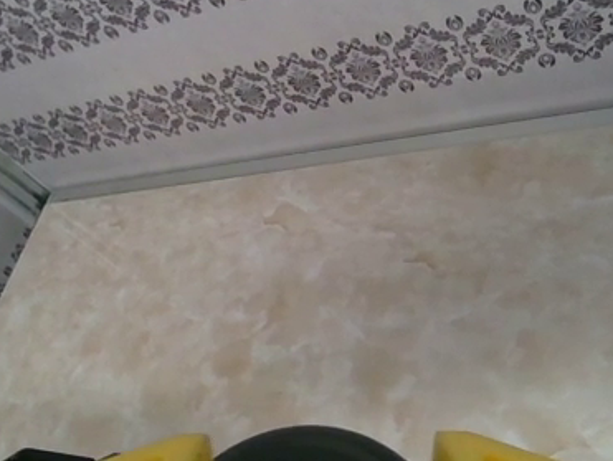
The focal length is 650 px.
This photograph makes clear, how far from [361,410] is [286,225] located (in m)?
0.20

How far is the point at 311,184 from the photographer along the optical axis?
0.62 metres

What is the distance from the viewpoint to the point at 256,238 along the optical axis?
616 mm

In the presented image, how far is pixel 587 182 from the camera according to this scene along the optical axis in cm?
48.7

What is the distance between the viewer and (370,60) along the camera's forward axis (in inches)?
21.87

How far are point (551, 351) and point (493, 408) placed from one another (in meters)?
0.06

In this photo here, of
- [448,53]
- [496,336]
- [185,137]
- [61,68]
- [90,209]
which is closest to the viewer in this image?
[496,336]

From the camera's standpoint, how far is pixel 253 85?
614 mm

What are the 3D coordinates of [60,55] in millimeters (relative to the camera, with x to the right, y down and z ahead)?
(-242, -172, 638)

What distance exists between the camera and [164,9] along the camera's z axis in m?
0.56

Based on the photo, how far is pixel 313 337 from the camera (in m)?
0.53

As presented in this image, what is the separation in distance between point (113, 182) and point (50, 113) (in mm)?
113

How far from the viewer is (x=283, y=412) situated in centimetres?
50.0

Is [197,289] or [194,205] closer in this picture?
[197,289]

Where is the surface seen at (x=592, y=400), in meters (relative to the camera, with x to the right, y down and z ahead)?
(0.179, 0.106, 0.402)

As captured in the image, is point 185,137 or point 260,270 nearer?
point 260,270

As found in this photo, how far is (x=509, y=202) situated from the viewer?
50.9 cm

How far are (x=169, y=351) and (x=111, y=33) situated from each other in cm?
29.5

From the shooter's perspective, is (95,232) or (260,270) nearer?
(260,270)

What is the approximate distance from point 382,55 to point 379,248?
0.16 metres

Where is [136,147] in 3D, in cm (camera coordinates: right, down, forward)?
(-19.4, -9.5, 74.4)

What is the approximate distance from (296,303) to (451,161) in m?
0.18

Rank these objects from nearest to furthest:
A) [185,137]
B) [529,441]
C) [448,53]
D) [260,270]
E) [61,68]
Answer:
1. [529,441]
2. [448,53]
3. [260,270]
4. [61,68]
5. [185,137]
